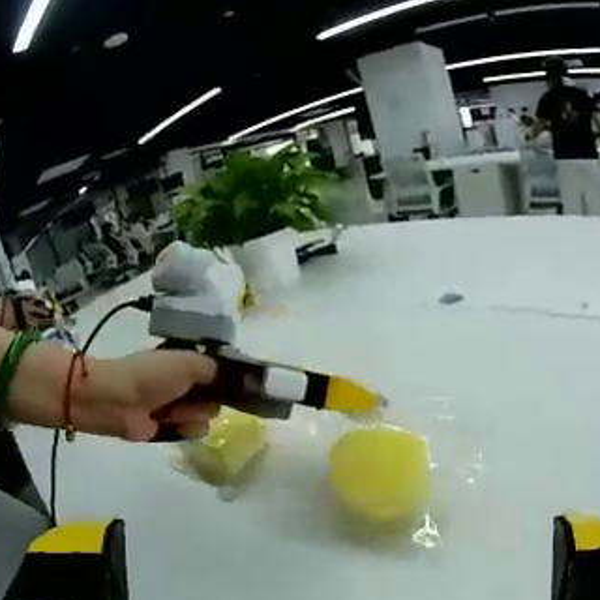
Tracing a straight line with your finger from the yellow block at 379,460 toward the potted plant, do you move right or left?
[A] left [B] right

[A]

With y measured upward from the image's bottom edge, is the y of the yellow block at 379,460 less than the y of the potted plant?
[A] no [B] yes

[B]

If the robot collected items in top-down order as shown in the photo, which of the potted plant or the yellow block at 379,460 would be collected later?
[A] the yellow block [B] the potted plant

[A]

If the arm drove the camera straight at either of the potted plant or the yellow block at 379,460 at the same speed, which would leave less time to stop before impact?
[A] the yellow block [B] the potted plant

[A]

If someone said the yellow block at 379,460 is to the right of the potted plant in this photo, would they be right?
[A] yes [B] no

[A]

